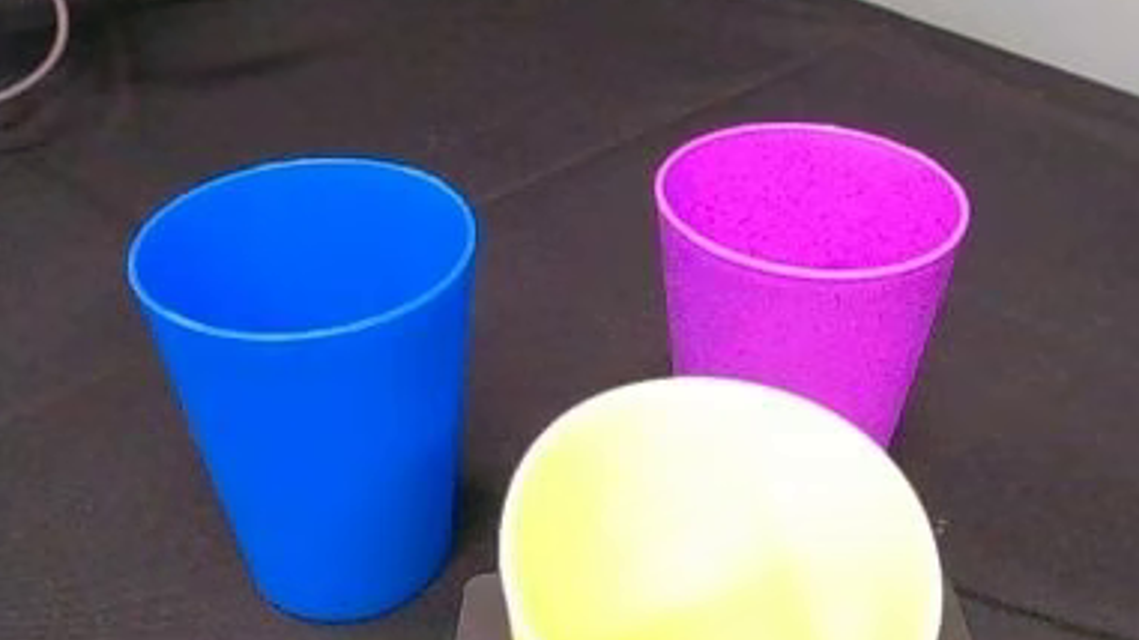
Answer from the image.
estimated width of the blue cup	5.3 cm.
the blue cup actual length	9.5 cm.
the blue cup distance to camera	20.0 cm.
